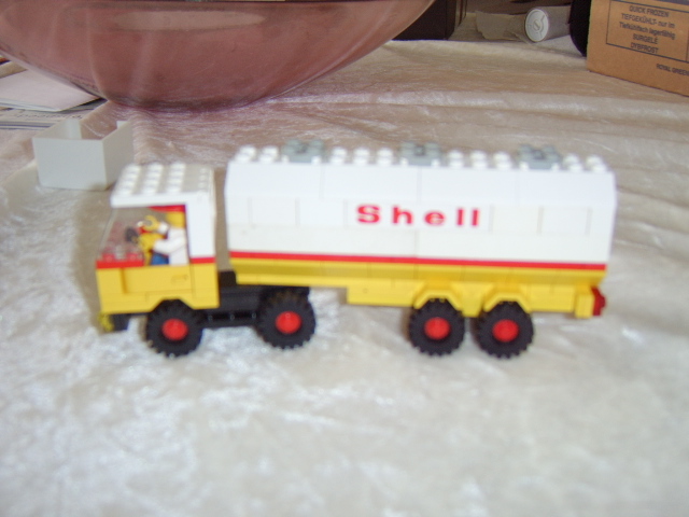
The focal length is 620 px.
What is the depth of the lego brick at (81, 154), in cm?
42.4
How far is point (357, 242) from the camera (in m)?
0.207
